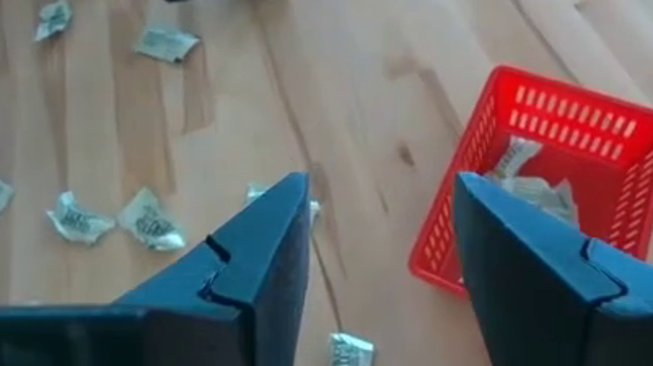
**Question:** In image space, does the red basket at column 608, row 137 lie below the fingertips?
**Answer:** No.

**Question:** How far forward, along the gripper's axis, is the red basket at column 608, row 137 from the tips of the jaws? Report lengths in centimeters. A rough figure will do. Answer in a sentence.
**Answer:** In the pointing direction, the distance still to close between the jaws and the red basket at column 608, row 137 is 22 centimeters.

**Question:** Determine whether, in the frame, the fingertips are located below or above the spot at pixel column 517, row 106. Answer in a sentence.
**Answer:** In the frame, the fingertips are below the spot at pixel column 517, row 106.

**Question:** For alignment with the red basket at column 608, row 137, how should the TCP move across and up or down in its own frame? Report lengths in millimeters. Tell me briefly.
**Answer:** It's 164 millimeters to the right and 83 millimeters down.

